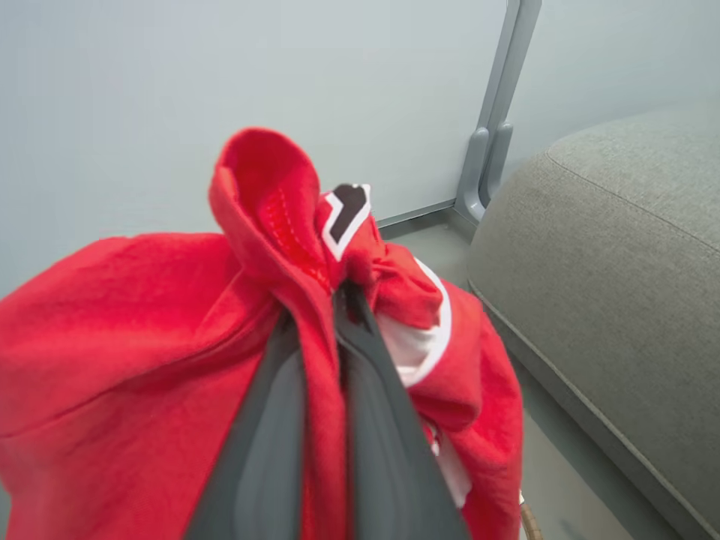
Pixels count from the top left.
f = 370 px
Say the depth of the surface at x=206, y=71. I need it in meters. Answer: 0.430 meters
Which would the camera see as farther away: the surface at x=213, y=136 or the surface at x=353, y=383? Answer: the surface at x=213, y=136
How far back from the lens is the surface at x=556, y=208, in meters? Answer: 0.440 meters
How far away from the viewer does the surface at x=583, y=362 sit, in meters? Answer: 0.446 meters
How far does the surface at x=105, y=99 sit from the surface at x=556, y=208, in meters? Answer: 0.543 meters
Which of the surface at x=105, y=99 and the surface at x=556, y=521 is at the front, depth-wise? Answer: the surface at x=105, y=99
